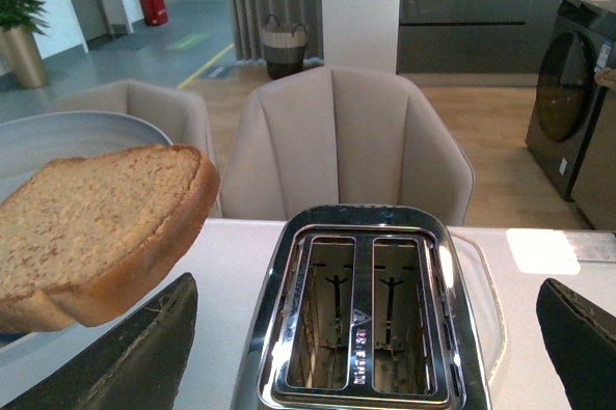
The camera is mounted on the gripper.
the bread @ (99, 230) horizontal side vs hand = left
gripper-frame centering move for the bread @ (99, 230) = left: 11.6 centimeters; down: 3.9 centimeters
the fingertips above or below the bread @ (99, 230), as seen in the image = below
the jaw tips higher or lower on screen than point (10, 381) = higher
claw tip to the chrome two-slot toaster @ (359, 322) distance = 19.1 centimeters
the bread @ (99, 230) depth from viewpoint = 19.0 centimeters
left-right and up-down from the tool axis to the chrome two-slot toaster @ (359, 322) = right: 1.0 centimeters; down: 14.4 centimeters
